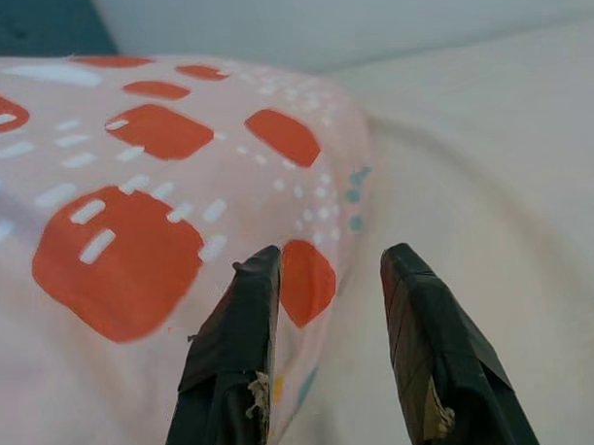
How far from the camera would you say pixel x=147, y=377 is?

124 millimeters

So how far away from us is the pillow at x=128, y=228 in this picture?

150 millimeters

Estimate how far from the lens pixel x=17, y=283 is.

133 millimeters

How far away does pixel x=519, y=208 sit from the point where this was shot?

330 millimeters

